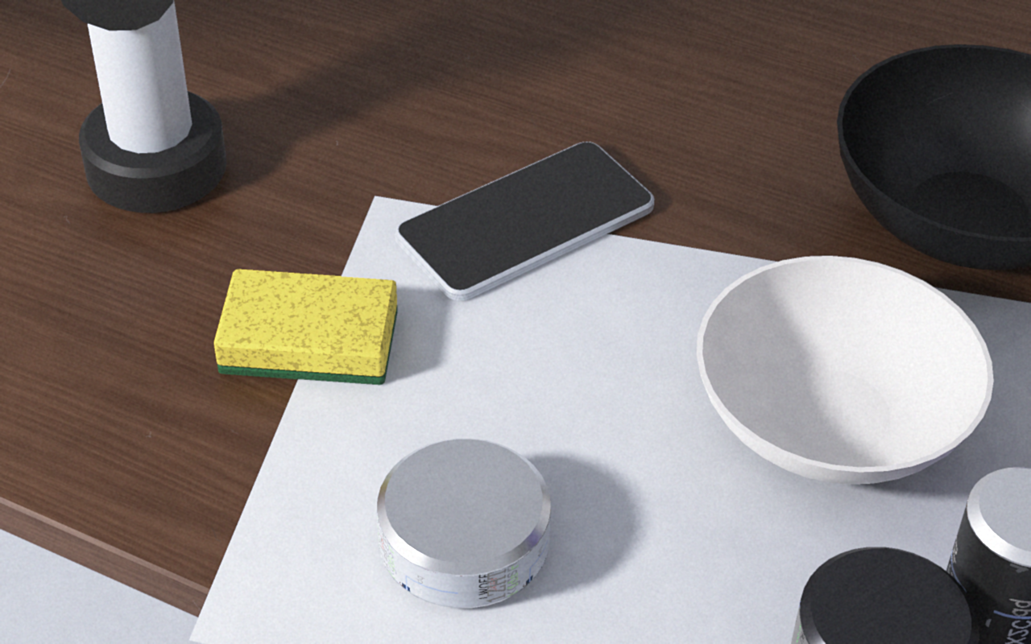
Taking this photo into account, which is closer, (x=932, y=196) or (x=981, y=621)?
(x=981, y=621)

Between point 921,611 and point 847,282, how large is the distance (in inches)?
11.09

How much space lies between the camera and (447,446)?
91.2 centimetres

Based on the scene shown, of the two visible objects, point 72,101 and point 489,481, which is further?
point 72,101

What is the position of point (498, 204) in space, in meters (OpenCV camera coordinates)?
(-0.010, -0.070, 1.078)

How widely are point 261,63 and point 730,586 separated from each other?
0.492 metres

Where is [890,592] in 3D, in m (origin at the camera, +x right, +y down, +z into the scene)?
(0.157, 0.113, 0.762)

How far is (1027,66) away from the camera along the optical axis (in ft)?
3.616

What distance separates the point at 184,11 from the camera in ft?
4.002

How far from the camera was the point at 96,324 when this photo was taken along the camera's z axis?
1017 mm

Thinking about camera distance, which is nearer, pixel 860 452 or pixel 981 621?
pixel 981 621

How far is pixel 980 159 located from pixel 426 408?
389 millimetres

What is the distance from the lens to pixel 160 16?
98.5 centimetres

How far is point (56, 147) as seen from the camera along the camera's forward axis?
3.678 ft

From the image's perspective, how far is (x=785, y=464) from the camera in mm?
906

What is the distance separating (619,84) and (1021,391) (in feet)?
1.099

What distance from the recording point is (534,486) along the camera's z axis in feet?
2.936
